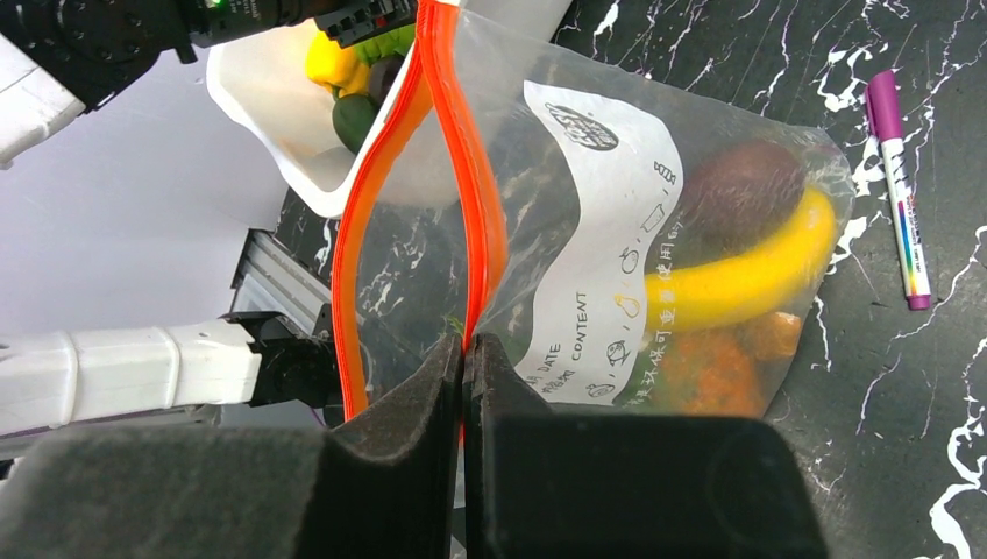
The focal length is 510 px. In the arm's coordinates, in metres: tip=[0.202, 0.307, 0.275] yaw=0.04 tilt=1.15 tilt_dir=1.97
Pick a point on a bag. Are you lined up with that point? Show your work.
Bag: at (597, 232)
Where the gripper would land, going straight down: (706, 350)
Error right in the picture ≈ 0.027 m (as if seen from straight overhead; perspective puts the point's pixel left of the landing spot)
Error up in the picture ≈ 0.036 m
Picture right, in the arm's axes = (cos(yaw), sin(yaw)) = (cos(0.04), sin(0.04)) = (0.999, 0.040)
Picture up, in the arm's axes = (-sin(yaw), cos(yaw)) = (-0.040, 0.999)
Move = error right × picture right + error up × picture up = 0.027 × (0.999, 0.040) + 0.036 × (-0.040, 0.999) = (0.026, 0.037) m
Goal = tip + move = (0.202, 0.307) + (0.026, 0.037) = (0.228, 0.344) m
Length of the move = √(0.026² + 0.037²) = 0.045 m
Lined up (within 0.02 m)? 0.045 ≥ 0.02, so no
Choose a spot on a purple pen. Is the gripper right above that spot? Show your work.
Purple pen: at (882, 96)
Where the gripper would land, going straight down: (706, 350)
Error right in the picture ≈ 0.115 m
Error up in the picture ≈ 0.147 m
Picture right, in the arm's axes = (cos(yaw), sin(yaw)) = (cos(0.04), sin(0.04)) = (0.999, 0.040)
Picture up, in the arm's axes = (-sin(yaw), cos(yaw)) = (-0.040, 0.999)
Move = error right × picture right + error up × picture up = 0.115 × (0.999, 0.040) + 0.147 × (-0.040, 0.999) = (0.109, 0.151) m
Goal = tip + move = (0.202, 0.307) + (0.109, 0.151) = (0.311, 0.458) m
Length of the move = √(0.109² + 0.151²) = 0.186 m
Lined up (within 0.02 m)? 0.186 ≥ 0.02, so no
